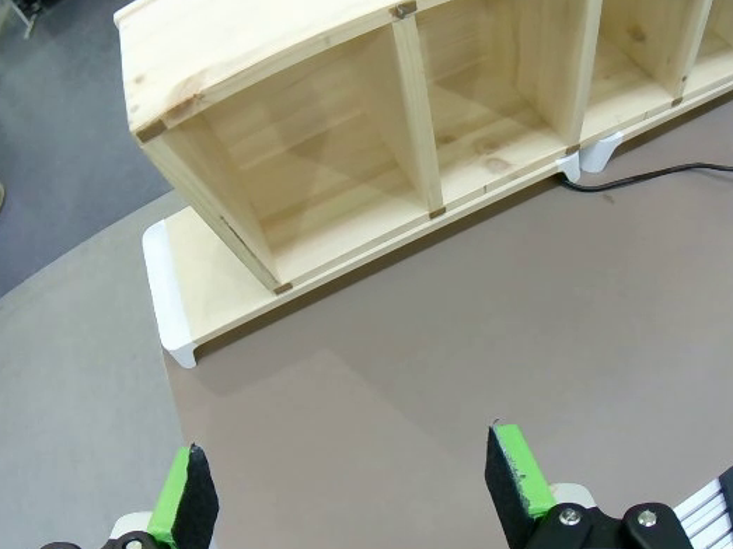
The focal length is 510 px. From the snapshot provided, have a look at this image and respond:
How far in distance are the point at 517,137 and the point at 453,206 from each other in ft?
0.391

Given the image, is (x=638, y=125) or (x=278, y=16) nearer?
(x=278, y=16)

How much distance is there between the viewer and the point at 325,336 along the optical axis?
0.591 metres

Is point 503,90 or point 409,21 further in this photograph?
point 503,90

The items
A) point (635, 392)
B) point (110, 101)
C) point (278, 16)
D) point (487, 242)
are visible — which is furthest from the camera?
point (110, 101)

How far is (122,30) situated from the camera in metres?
0.389

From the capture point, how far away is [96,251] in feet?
4.869

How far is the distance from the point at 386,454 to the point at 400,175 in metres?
0.317

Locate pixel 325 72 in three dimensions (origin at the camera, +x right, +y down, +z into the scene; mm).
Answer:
(-48, -238, 564)

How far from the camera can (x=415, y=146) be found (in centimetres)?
45.9

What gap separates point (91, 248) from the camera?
1.496m

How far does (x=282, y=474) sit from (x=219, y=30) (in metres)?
0.450

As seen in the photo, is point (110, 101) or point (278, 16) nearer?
point (278, 16)

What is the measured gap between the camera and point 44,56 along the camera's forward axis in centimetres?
232.4

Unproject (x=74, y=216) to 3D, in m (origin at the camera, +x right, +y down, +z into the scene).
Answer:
(-1.050, -0.219, 1.619)

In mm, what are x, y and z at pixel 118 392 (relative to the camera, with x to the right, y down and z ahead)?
(-678, 317, 1246)

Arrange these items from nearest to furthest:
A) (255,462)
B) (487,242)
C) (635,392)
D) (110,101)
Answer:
(635,392)
(255,462)
(487,242)
(110,101)

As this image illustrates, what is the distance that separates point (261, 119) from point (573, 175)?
39.3cm

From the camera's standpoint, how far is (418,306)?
22.98 inches

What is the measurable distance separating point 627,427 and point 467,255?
271 millimetres

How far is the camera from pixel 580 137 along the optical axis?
0.555 m

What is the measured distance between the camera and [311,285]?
1.865 ft

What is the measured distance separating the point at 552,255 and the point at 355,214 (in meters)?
0.237
